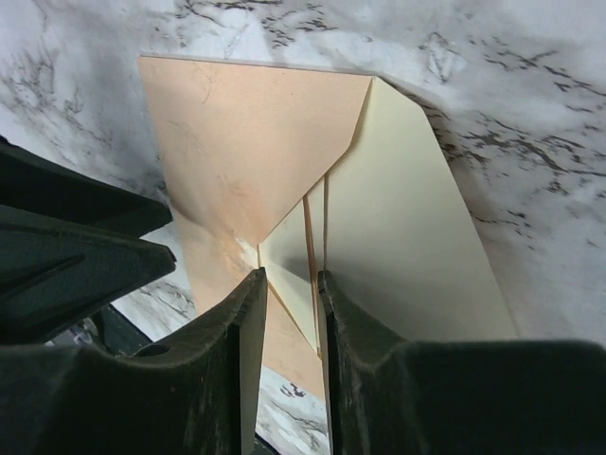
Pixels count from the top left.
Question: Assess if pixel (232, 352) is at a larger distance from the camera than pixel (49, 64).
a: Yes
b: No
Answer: b

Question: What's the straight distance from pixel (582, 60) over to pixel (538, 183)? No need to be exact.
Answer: 3 cm

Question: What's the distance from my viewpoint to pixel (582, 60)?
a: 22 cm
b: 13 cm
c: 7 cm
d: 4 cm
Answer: c

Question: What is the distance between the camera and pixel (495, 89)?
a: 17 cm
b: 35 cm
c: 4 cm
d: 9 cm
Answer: d

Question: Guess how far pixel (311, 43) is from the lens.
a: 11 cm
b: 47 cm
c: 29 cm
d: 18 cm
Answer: a

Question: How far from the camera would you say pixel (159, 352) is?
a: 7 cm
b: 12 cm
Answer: a

